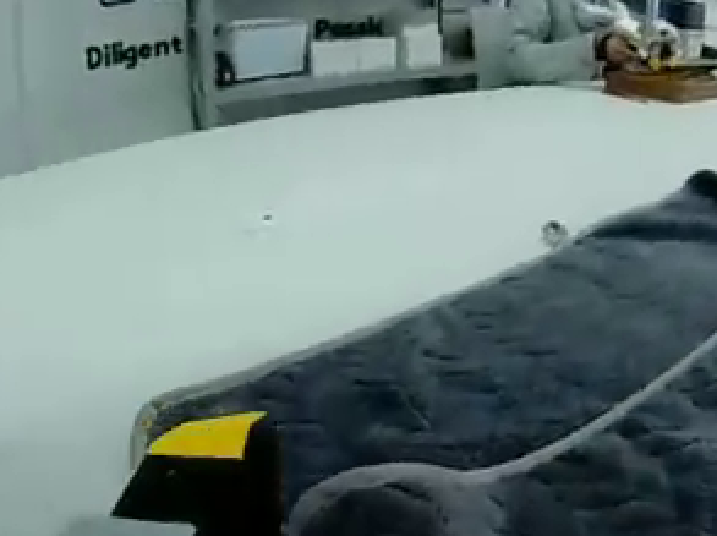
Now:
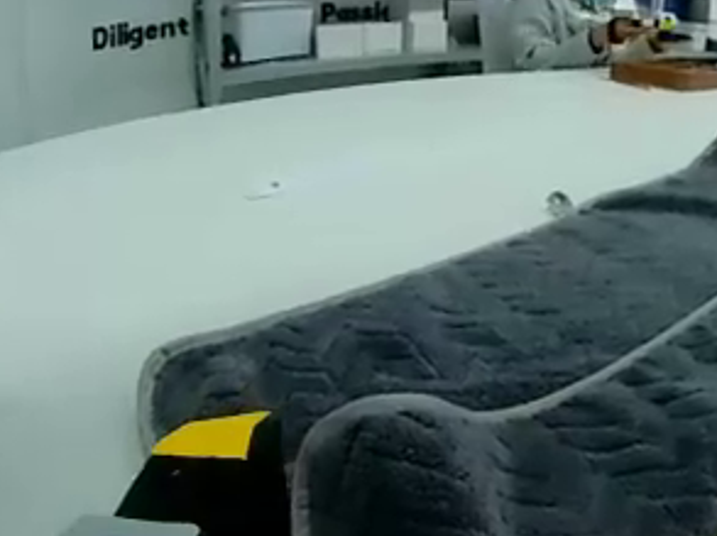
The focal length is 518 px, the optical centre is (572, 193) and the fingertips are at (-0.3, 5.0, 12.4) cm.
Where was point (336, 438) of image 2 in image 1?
[327, 510]
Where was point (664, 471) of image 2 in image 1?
[662, 526]
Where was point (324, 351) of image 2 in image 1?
[317, 401]
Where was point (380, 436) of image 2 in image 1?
[370, 510]
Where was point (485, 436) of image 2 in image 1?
[478, 499]
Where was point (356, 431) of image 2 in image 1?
[345, 505]
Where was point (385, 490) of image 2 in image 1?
out of view
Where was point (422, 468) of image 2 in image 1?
out of view
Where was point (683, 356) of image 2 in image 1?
[682, 401]
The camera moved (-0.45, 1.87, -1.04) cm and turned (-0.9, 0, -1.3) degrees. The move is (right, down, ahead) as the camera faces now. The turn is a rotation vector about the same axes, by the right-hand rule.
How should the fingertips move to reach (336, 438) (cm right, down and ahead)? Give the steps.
Same point in image 1: (327, 510)
Lens distortion: too large to triangulate
Estimated depth ≈ 14.6 cm
Right of the camera ≈ -7.9 cm
Down from the camera ≈ 8.2 cm
From the fingertips = (right, down, depth) - fingertips = (-7.9, 8.2, 14.6) - (-0.3, 5.0, 12.4) = (-7.6, 3.2, 2.2) cm
If I closed now, would that point be between the fingertips? no
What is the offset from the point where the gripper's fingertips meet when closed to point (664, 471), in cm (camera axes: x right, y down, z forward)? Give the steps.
Same point in image 1: (662, 526)
Lens distortion: too large to triangulate
Estimated depth ≈ 18.6 cm
Right of the camera ≈ 3.7 cm
Down from the camera ≈ 11.2 cm
From the fingertips = (right, down, depth) - fingertips = (3.7, 11.2, 18.6) - (-0.3, 5.0, 12.4) = (4.0, 6.2, 6.2) cm
If I closed now, would that point be between the fingertips? no
